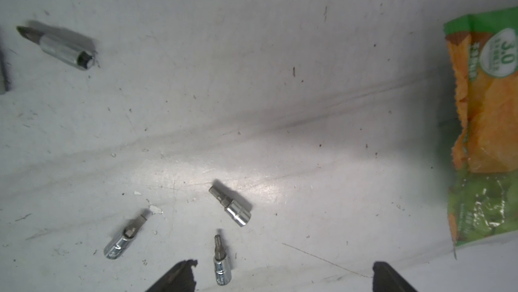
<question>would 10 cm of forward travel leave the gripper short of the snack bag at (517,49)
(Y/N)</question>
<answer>N.</answer>
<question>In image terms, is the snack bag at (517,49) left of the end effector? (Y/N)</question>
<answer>N.</answer>
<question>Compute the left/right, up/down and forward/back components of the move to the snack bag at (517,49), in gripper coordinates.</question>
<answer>11.3 cm to the right, 8.6 cm up and 5.0 cm forward.</answer>
